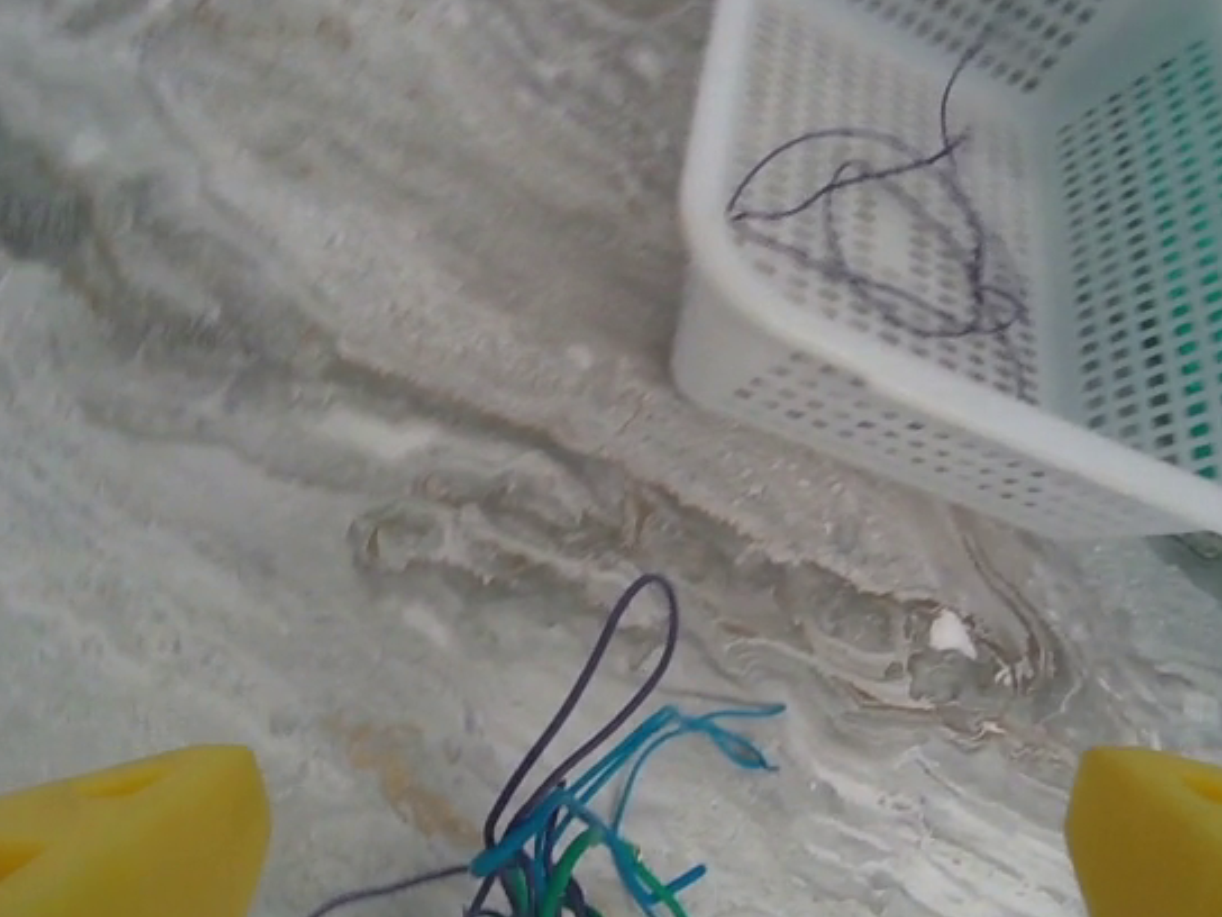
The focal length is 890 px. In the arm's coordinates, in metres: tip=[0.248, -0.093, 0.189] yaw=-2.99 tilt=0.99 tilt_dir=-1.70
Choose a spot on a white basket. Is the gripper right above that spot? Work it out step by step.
White basket: pixel (1160, 394)
Where the gripper would land: (412, 877)
Offset right in the image ≈ 0.280 m
Offset up in the image ≈ 0.190 m
Image right, in the arm's axes = (cos(yaw), sin(yaw)) = (cos(-2.99), sin(-2.99)) = (-0.989, -0.151)
Image up, in the arm's axes = (-sin(yaw), cos(yaw)) = (0.151, -0.989)
Move = offset right × image right + offset up × image up = 0.280 × (-0.989, -0.151) + 0.190 × (0.151, -0.989) = (-0.248, -0.230) m
New position = tip + move = (0.248, -0.093) + (-0.248, -0.230) = (0.000, -0.323) m
Length of the move = √((-0.248)² + (-0.230)²) = 0.338 m
Lined up (within 0.02 m)? 0.338 ≥ 0.02, so no
